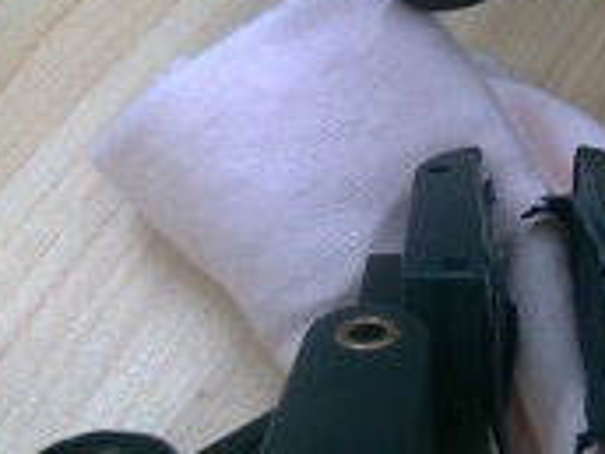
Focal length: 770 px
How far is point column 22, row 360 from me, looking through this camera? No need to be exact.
About 0.13 m.
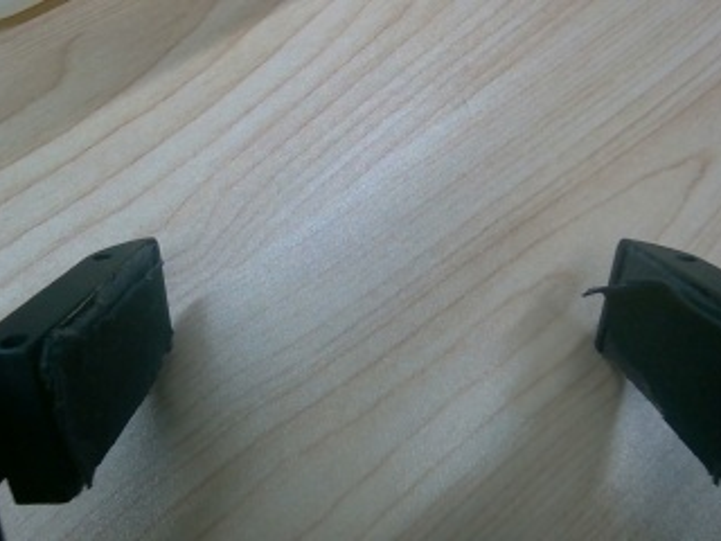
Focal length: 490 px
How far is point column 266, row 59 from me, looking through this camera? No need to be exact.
About 0.13 m.
